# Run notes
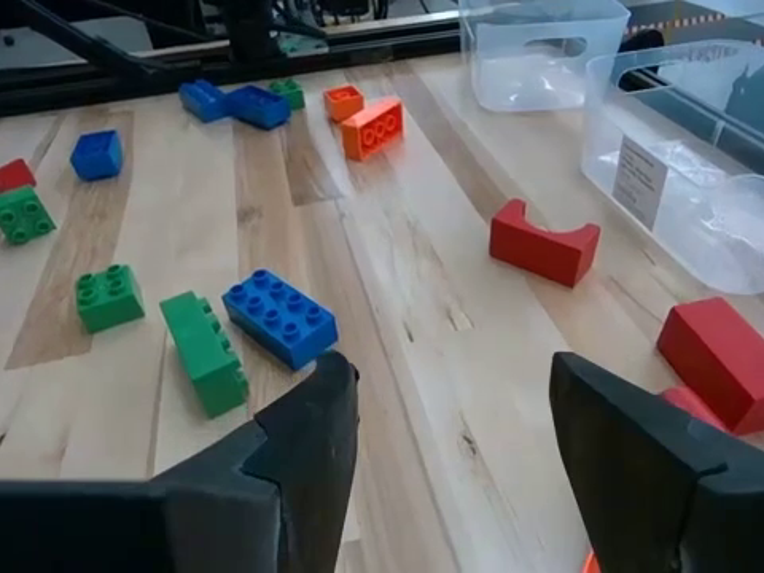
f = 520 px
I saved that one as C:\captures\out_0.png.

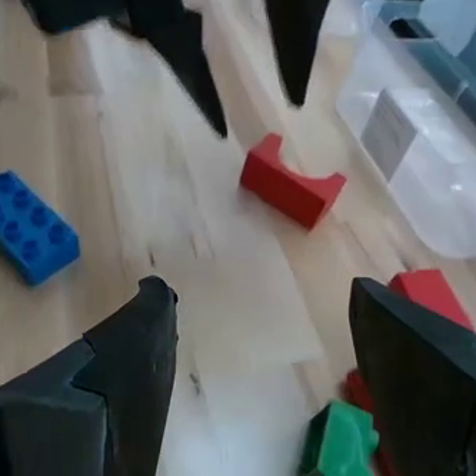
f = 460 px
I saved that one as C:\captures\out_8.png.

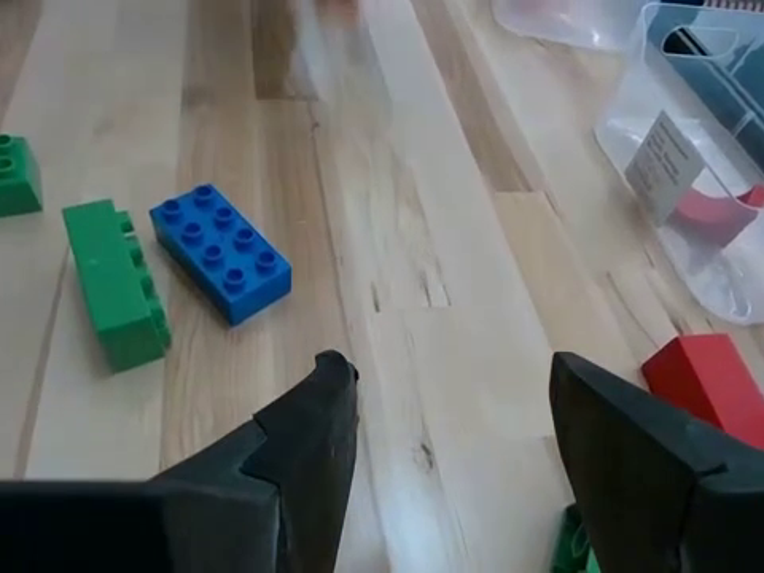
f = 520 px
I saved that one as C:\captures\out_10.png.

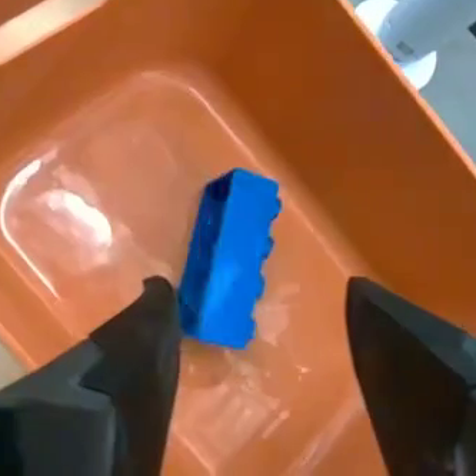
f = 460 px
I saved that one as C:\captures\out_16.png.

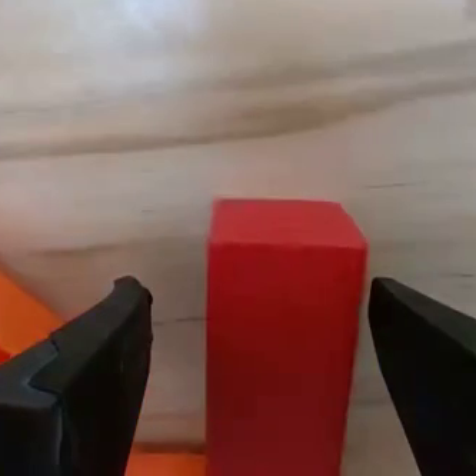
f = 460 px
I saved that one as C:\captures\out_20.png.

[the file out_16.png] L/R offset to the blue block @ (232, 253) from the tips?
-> Left 0.5 cm
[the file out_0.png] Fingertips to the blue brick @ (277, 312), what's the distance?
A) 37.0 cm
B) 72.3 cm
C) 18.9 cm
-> C
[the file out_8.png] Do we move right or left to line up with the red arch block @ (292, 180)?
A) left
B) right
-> B
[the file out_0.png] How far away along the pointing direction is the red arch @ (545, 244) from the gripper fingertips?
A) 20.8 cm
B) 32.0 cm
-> A
